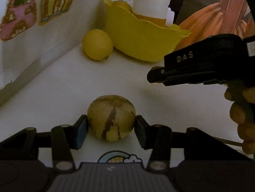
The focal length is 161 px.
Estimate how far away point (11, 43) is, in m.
0.120
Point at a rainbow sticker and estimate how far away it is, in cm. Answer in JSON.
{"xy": [118, 156], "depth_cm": 15.0}
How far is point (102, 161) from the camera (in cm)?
14.0
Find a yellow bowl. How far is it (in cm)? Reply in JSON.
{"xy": [144, 38], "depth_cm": 29.3}
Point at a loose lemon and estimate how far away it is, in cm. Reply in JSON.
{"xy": [97, 44], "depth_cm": 27.2}
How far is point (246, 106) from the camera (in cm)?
11.2
